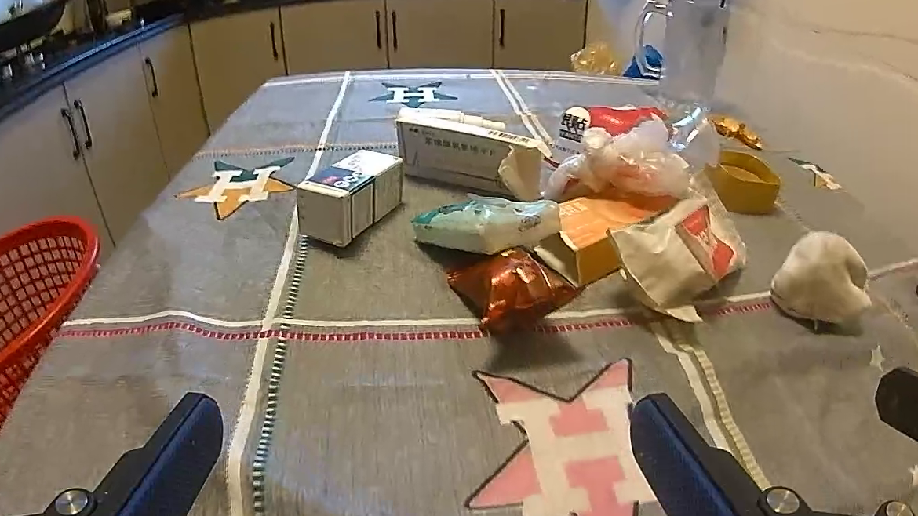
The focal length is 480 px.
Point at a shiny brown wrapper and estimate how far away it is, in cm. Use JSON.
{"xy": [514, 288], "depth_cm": 21.3}
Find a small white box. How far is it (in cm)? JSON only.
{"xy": [349, 202], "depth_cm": 28.0}
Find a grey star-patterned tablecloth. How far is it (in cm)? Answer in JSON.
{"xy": [369, 441], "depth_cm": 18.6}
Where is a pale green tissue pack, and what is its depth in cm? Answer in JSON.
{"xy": [486, 223], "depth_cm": 24.2}
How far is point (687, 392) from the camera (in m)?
0.197
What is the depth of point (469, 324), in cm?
24.3
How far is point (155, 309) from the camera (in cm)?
24.4
